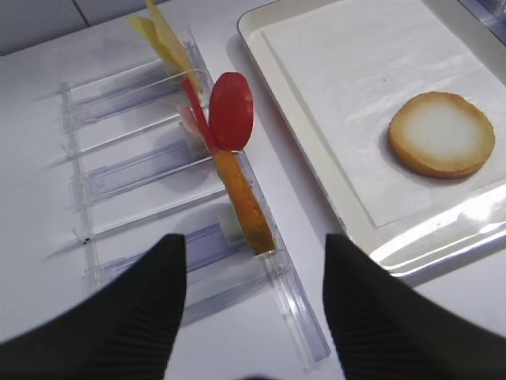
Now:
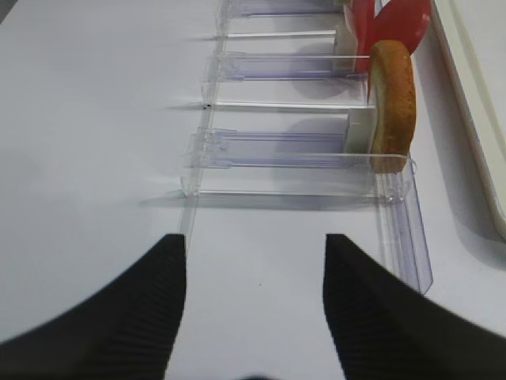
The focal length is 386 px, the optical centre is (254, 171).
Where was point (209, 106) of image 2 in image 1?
[88, 240]
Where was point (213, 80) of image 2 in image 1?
[83, 208]
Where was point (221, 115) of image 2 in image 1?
[104, 243]
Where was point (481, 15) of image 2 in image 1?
[299, 54]
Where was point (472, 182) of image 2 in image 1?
[337, 226]
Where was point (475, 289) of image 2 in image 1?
hidden
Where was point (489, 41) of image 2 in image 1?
[312, 80]
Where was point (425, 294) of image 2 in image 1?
[331, 350]
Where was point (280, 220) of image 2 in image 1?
[194, 334]
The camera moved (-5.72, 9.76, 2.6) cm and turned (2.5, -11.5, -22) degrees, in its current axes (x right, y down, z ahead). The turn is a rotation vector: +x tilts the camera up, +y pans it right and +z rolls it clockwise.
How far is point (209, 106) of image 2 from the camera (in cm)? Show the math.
Match in image 1: (88, 240)
Lens distortion: small
Corrected for the turn = (88, 240) rotated by (-2.5, 11.5, 22) degrees = (156, 203)
Disparity in y = 203 − 106 = 97 px
Pixels from centre = 203 − 171 = 32 px
Depth = (focal length × move down − pixels from centre × move ahead) ÷ disparity = (386 × 9.76 − 32 × 2.6) ÷ 97 = (3767.36 − 83.2) ÷ 97 = 3684.16 ÷ 97 = 38.0 cm
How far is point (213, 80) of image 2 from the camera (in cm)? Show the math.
Match in image 1: (83, 208)
Lens distortion: small
Corrected for the turn = (83, 208) rotated by (-2.5, 11.5, 22) degrees = (163, 173)
Disparity in y = 173 − 80 = 93 px
Pixels from centre = 173 − 171 = 2 px
Depth = (focal length × move down − pixels from centre × move ahead) ÷ disparity = (386 × 9.76 − 2 × 2.6) ÷ 93 = (3767.36 − 5.2) ÷ 93 = 3762.16 ÷ 93 = 40.5 cm
